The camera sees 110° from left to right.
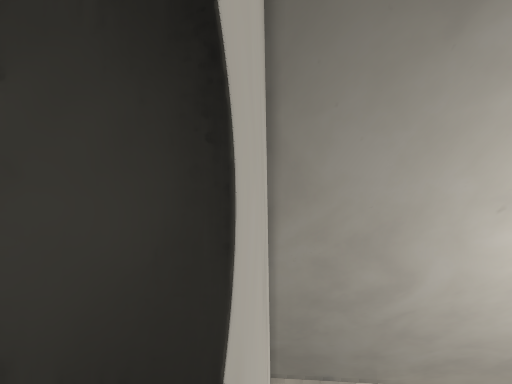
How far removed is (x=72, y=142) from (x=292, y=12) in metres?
0.52

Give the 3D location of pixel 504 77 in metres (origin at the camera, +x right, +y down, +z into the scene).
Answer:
(0.607, -0.280, 0.441)

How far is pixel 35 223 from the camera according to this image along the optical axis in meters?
0.08

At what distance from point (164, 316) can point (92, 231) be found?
0.402 ft

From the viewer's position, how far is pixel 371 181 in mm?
587

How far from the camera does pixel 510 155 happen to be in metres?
0.53

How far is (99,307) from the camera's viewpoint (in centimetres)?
11.0

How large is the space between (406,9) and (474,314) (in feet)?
4.38

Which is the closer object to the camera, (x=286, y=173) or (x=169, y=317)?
(x=169, y=317)

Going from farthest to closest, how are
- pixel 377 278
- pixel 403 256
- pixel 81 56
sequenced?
1. pixel 377 278
2. pixel 403 256
3. pixel 81 56

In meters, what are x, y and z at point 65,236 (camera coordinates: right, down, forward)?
(-0.097, 0.023, 0.092)

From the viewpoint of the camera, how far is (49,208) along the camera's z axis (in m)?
0.09

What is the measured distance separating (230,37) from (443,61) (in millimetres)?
681

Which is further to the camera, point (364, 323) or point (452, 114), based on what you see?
point (364, 323)

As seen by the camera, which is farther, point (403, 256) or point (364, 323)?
point (364, 323)

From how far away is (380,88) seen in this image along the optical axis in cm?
46.5

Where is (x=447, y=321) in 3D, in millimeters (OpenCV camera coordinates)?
(978, 662, 923)

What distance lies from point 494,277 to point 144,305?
1281mm

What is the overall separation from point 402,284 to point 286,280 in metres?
0.52

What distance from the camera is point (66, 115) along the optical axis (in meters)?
0.09

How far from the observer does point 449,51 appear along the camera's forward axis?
42.4 cm

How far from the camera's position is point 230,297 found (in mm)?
478

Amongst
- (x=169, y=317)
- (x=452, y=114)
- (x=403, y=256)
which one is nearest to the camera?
(x=169, y=317)
